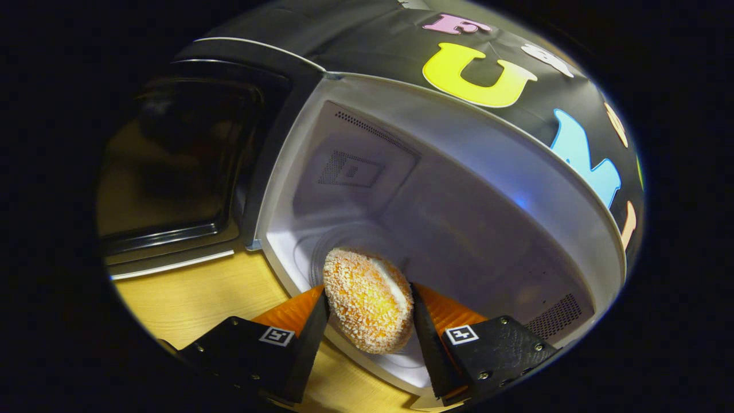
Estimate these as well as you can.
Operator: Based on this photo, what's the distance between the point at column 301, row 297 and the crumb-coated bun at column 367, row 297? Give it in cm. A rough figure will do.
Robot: 5 cm
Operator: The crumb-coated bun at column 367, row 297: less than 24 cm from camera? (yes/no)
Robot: yes
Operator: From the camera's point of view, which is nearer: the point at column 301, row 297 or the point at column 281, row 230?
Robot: the point at column 301, row 297
